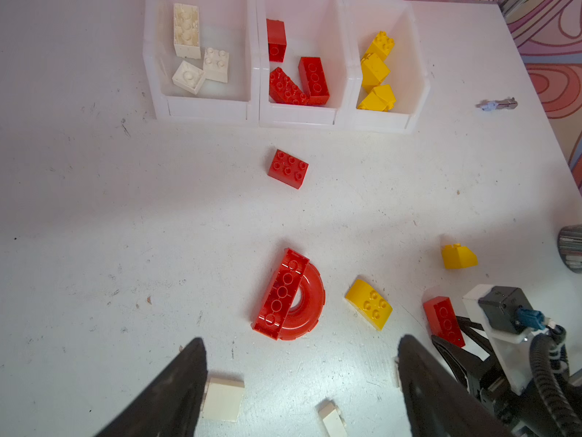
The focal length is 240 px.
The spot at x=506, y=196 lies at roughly 435 millimeters from the camera.
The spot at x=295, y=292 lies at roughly 297 millimeters from the camera.
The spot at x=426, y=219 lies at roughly 385 millimeters from the camera.
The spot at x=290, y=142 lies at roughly 358 millimeters from the camera.
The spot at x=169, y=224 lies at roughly 301 millimeters from the camera.
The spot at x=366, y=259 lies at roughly 349 millimeters from the camera.
